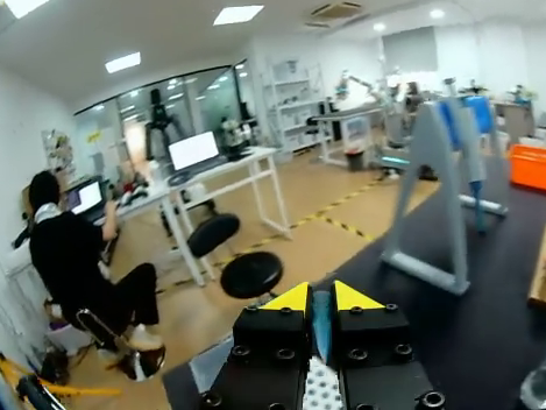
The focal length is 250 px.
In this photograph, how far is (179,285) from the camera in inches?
70.72

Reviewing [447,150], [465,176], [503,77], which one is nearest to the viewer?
[447,150]

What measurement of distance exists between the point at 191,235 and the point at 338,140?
4.589 m

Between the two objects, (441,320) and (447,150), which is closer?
(447,150)

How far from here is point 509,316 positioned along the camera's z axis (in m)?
0.196

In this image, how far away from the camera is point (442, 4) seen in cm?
228.8

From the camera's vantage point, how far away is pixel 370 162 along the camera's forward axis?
3.022m

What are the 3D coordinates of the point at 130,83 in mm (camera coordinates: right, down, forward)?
(-3293, -2552, 4345)

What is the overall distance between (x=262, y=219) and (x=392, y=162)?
1.667 m

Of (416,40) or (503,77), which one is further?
(416,40)

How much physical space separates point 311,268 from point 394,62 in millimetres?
5948

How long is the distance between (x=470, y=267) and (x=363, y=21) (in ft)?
16.048

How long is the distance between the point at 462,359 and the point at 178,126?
10.106 feet

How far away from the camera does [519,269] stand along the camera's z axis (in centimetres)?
24.6

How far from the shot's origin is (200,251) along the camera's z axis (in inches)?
45.59

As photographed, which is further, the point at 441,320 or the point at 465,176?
the point at 465,176

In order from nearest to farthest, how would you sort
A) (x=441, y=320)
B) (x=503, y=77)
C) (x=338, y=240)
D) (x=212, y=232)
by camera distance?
(x=441, y=320) → (x=212, y=232) → (x=338, y=240) → (x=503, y=77)

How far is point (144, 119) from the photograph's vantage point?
4.775 meters

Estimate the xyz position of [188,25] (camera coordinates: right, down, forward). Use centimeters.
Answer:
(-142.4, -260.3, 282.6)

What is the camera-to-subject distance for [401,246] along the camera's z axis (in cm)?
42.6

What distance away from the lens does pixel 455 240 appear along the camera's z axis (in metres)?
0.258

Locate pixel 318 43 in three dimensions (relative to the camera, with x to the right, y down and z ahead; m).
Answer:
(0.851, -3.533, 4.531)

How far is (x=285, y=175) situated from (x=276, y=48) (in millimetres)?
2718
